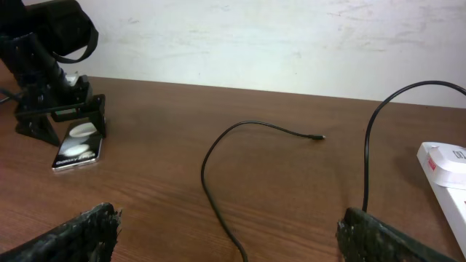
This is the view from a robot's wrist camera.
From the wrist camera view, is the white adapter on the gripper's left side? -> No
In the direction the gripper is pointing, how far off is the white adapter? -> The white adapter: 17.4 cm.
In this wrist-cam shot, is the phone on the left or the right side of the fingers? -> Should be left.
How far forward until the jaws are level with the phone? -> Looks like 31.1 cm.
